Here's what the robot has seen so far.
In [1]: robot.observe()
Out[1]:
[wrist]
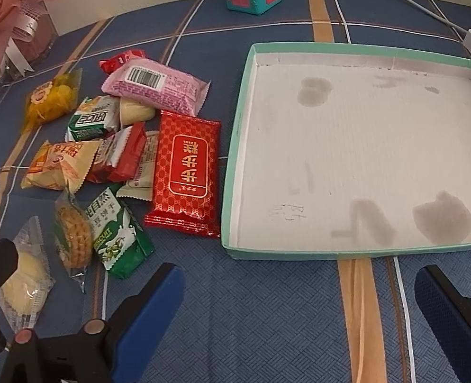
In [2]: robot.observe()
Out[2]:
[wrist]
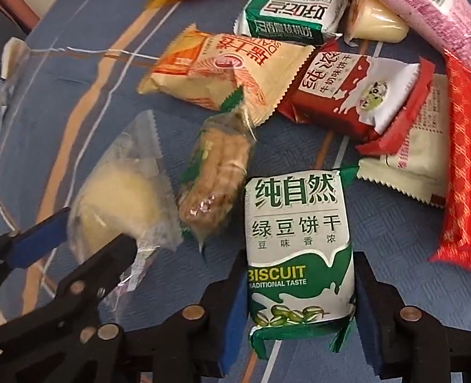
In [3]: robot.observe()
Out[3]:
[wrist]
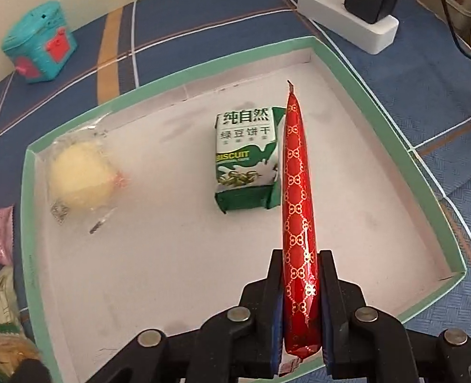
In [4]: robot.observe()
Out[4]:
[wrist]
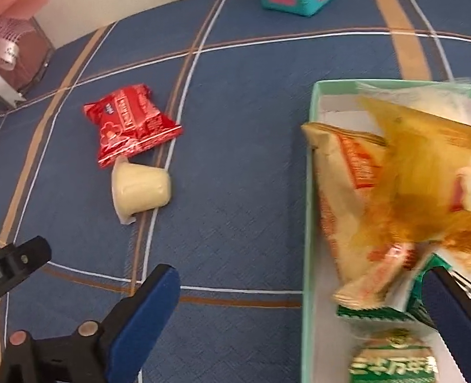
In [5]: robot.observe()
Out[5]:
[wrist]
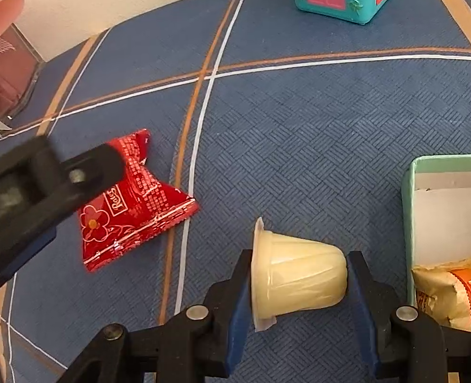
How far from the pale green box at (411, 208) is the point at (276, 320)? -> 7 cm
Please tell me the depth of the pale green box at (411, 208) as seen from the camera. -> 10 cm
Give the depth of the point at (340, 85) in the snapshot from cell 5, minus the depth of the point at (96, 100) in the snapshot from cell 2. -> -8 cm
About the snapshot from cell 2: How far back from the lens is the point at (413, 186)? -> 12 cm
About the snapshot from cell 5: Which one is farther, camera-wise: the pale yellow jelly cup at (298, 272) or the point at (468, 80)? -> The point at (468, 80)
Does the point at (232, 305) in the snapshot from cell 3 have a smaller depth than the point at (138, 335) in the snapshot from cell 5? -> No
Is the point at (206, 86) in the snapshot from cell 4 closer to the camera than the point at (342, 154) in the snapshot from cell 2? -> No
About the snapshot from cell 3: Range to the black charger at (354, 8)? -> 23 cm
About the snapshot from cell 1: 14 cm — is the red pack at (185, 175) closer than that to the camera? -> No
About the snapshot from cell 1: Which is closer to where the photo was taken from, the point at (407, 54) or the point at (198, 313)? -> The point at (198, 313)
